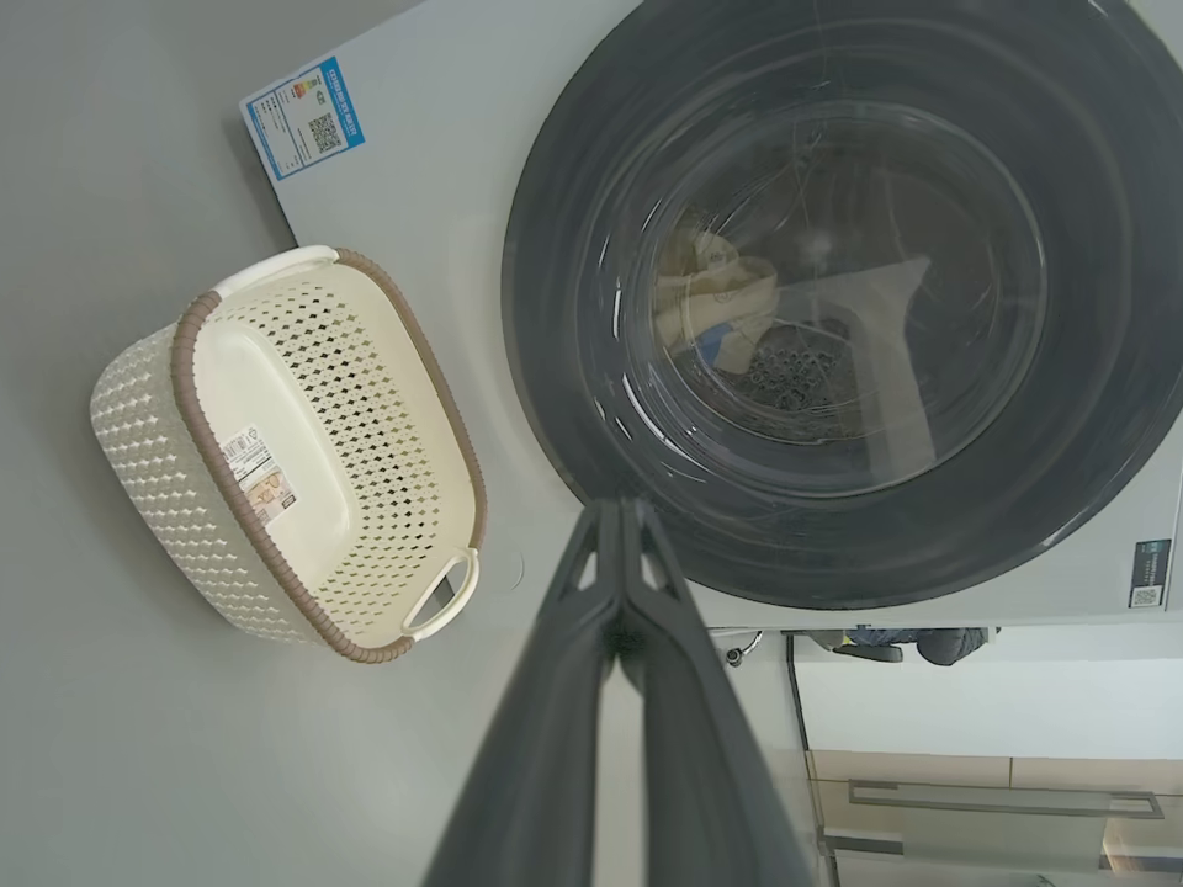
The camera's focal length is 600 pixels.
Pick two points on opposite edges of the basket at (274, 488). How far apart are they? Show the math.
Actual size ≈ 23.7 cm
Endpoints: (166, 549), (448, 391)
Size in the image = √((448 - 166)² + (549 - 391)²) = 323 px
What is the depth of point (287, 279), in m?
0.433
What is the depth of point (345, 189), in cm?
50.0
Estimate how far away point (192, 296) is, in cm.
46.6
